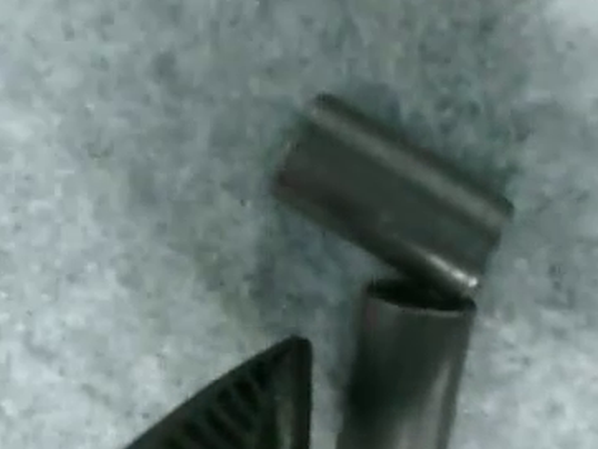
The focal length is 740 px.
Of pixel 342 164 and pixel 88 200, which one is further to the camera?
pixel 88 200

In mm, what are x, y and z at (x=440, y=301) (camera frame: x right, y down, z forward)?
(22, 12, 113)

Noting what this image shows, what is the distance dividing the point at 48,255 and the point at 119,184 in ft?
0.06

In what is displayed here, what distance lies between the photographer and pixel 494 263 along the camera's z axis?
0.12m

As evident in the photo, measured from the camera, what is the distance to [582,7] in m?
0.11

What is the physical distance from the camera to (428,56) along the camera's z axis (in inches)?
4.55

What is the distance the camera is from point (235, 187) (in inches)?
4.96

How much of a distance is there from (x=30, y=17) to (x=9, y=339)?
5.7 centimetres

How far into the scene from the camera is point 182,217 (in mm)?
129

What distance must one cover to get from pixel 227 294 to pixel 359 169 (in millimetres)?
36

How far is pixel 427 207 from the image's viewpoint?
10.7 centimetres

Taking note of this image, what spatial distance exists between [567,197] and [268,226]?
49mm

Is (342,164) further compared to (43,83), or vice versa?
(43,83)

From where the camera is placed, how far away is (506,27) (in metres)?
0.11

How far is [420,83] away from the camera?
11.7 cm

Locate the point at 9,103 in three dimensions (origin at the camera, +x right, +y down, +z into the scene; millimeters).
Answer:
(-49, -21, 132)

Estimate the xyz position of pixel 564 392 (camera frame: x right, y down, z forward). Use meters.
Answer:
(0.044, 0.028, 0.121)

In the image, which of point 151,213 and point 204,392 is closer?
point 204,392

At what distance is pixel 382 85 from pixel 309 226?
1.04 inches

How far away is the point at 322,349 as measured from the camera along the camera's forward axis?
5.04 inches

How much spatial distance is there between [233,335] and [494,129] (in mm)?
57
